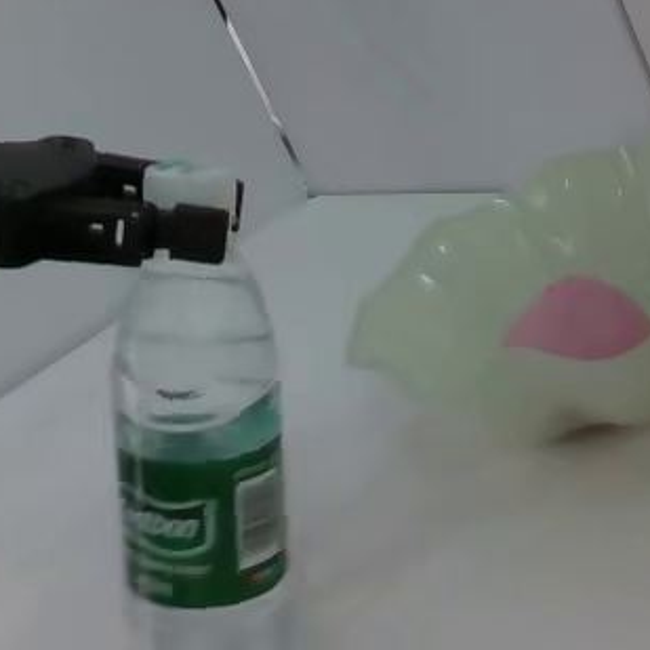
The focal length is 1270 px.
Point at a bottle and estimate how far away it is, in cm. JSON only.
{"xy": [196, 364], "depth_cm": 42.7}
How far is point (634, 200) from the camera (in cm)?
62.0
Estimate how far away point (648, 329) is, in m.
0.501
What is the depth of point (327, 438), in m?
0.608
